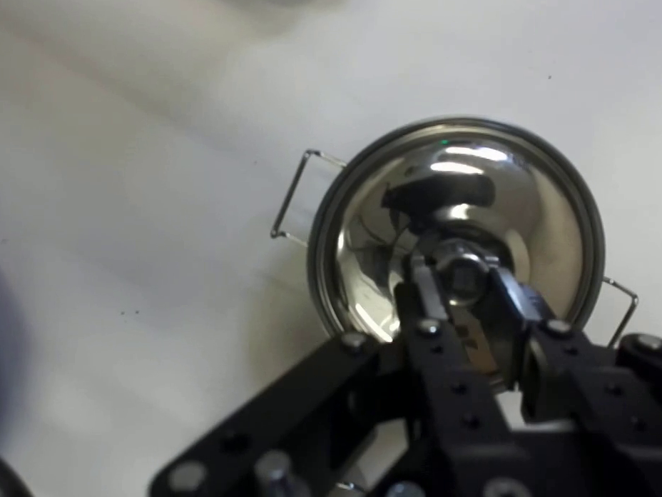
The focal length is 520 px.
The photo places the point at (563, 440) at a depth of 9.3 cm.
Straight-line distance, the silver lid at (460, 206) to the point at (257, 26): 10.2 cm.
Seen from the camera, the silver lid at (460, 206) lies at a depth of 17.4 cm.
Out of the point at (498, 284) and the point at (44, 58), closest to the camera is the point at (498, 284).
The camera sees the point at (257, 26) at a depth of 19.8 cm.
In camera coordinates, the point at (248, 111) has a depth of 20.6 cm.
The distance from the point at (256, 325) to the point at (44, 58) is 13.1 cm.
